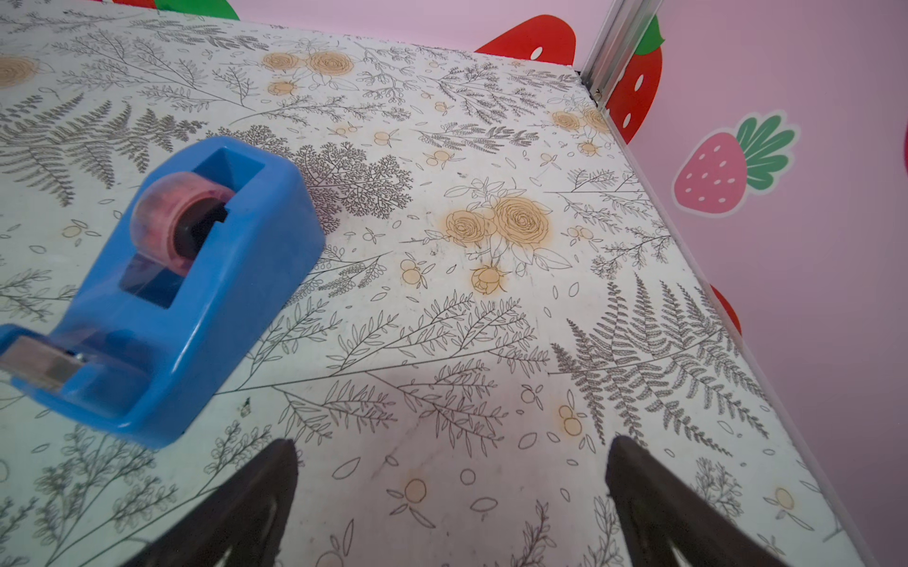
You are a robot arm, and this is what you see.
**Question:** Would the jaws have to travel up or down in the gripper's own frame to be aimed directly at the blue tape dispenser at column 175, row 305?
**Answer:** You'd move up.

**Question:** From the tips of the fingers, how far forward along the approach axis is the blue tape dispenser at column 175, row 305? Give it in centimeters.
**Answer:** I'd say 3.9 centimeters.

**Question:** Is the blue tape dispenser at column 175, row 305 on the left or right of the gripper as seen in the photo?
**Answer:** Left.

